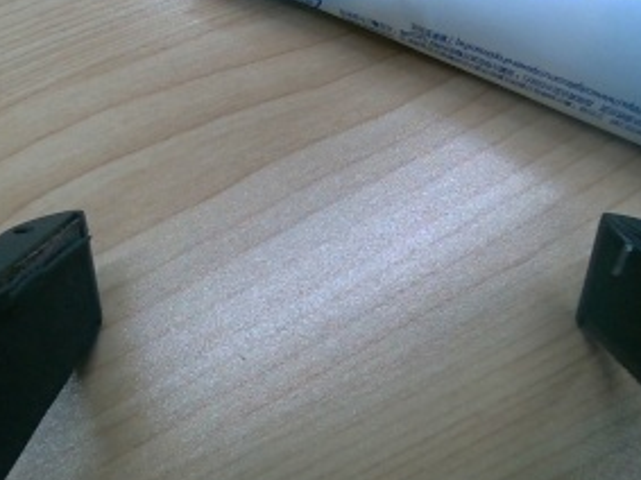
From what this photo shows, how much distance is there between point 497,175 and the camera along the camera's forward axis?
11.3 cm

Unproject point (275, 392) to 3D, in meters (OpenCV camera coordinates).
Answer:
(-0.009, 0.029, 0.092)

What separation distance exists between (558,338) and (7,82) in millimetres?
137

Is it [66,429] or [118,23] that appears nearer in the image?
[66,429]

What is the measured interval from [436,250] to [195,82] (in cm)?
6.9

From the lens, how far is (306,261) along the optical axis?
0.102m

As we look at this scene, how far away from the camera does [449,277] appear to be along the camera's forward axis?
10.3cm

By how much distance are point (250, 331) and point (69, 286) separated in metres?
0.037

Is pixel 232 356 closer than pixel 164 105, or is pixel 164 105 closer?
pixel 232 356

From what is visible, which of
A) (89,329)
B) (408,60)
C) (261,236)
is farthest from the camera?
(408,60)

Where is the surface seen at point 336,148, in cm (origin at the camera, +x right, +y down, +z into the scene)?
(0.4, -2.1, 11.3)

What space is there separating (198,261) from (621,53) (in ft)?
0.306

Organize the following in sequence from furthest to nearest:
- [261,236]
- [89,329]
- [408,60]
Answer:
[408,60], [261,236], [89,329]

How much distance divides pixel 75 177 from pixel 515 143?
0.331 ft

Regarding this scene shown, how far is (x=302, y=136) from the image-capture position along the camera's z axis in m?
0.114

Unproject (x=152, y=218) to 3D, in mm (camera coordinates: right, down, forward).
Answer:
(-36, -5, 104)

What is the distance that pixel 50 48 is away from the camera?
120 mm

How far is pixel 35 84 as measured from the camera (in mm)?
116

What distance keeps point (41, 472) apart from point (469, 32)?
0.119 metres

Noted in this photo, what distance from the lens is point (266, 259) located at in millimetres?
102

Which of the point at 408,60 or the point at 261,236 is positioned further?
the point at 408,60

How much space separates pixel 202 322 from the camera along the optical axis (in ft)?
0.317

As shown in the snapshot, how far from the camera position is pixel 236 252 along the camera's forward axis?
102mm
